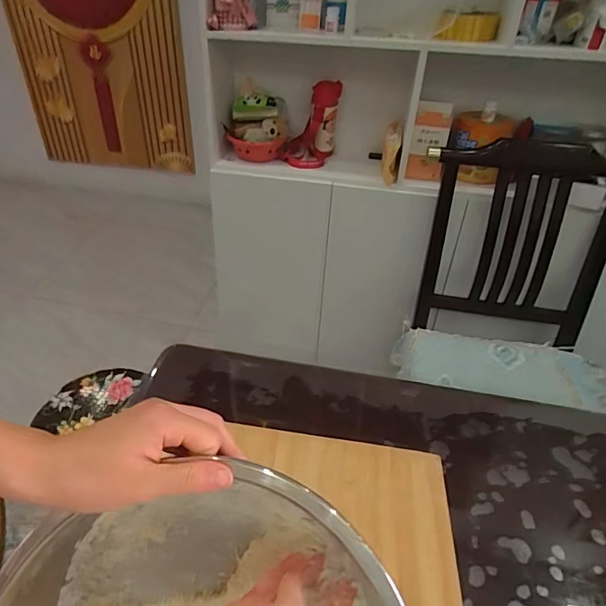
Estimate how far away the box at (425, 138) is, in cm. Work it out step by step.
Endpoints: (437, 101), (422, 181)
Real size: about 22.4 cm
Size in pixels = sqrt((437 - 422)^2 + (181 - 101)^2) = 81 px
Focal length: about 440 px
Distance from the camera = focal length * real size / size in pixels = 440 * 22.4 / 81 = 121.7 cm
